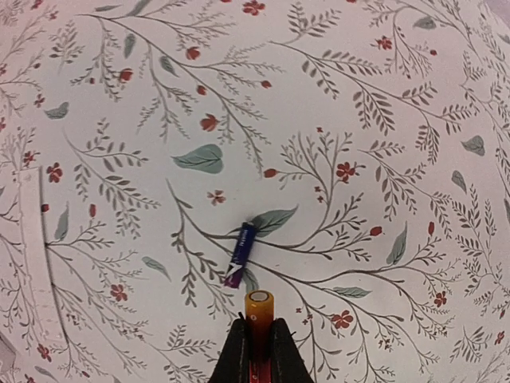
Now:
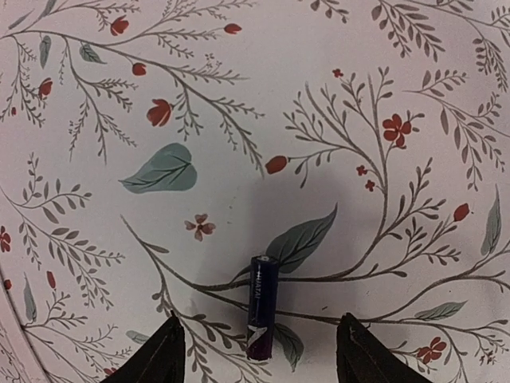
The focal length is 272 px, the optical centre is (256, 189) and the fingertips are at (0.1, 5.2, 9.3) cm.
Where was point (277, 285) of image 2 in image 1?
[253, 243]
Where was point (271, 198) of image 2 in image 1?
[262, 191]
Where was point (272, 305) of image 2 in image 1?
[247, 254]
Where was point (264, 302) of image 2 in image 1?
[244, 249]
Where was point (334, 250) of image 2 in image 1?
[290, 231]
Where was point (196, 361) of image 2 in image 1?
[186, 286]
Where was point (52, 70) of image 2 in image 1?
[134, 64]
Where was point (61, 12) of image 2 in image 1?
[147, 20]
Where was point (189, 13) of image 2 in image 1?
[242, 64]
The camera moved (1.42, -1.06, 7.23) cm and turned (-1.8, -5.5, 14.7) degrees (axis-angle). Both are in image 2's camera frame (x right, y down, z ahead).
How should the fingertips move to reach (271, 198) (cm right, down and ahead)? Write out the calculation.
In image 1: (262, 191)
Lens distortion: small
With the camera's turn undone = (262, 191) rotated by (1.8, 5.5, -14.7) degrees = (287, 178)
Shift in y = 178 − 198 = -20 px
Pixels from centre = 178 − 189 = -11 px
Depth = (focal length × move down − pixels from centre × move ahead) / shift = (272 × (-1.06) − (-11) × 7.23) / (-20) = (-288.32 − (-79.53)) / (-20) = -208.79 / (-20) = 10.4 cm
Right of the camera = (x − centre x) × depth / focal length = (271 − 256) × 10.4 / 272 = 0.6 cm
Down from the camera = (y − centre y) × depth / focal length = (198 − 189) × 10.4 / 272 = 0.3 cm
Offset = (right, down, depth) − fingertips = (0.6, 0.3, 10.4) − (0.1, 5.2, 9.3) = (0.5, -4.9, 1.1) cm
Between the fingers? no
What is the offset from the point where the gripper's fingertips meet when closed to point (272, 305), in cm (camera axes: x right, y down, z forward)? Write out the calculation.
In image 1: (247, 254)
Lens distortion: too large to triangulate
Estimated depth ≈ 9.3 cm
Right of the camera ≈ 0.6 cm
Down from the camera ≈ 4.2 cm
Offset = (right, down, depth) − fingertips = (0.6, 4.2, 9.3) − (0.1, 5.2, 9.3) = (0.5, -1.0, 0.0) cm
Between the fingers? yes
